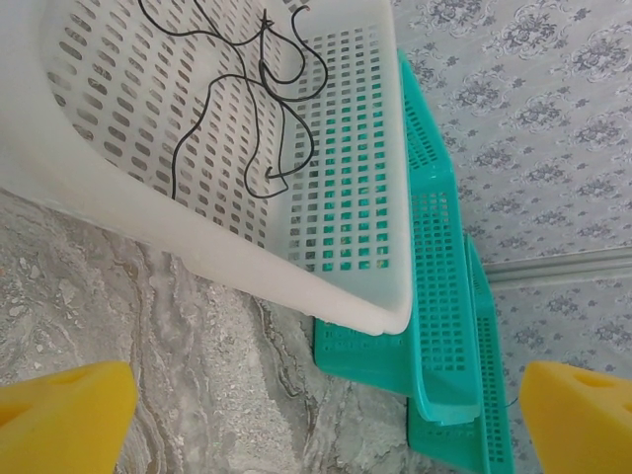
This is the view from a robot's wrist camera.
If this photo were rotated 90 degrees clockwise, would the teal latticed plastic basket @ (429, 364) end up nearer the top or bottom? -> bottom
If the photo were mistakenly rotated 180 degrees and then flipped left-to-right, which side of centre would the teal latticed plastic basket @ (429, 364) be on, left or right? -> right
